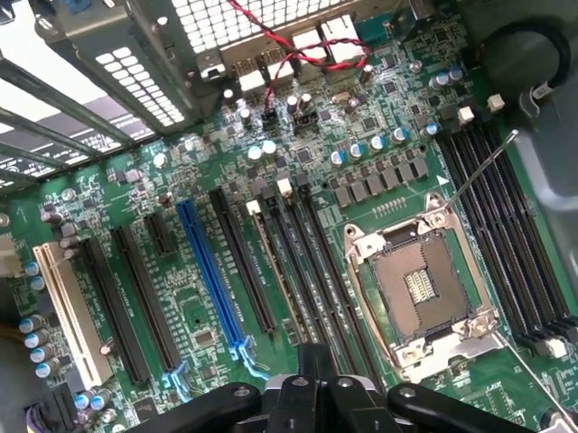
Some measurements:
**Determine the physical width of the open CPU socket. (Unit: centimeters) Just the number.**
7.8

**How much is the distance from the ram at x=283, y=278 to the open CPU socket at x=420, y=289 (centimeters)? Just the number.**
8.7

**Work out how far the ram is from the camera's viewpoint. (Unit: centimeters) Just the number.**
21.7

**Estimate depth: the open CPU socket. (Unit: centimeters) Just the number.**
22.3

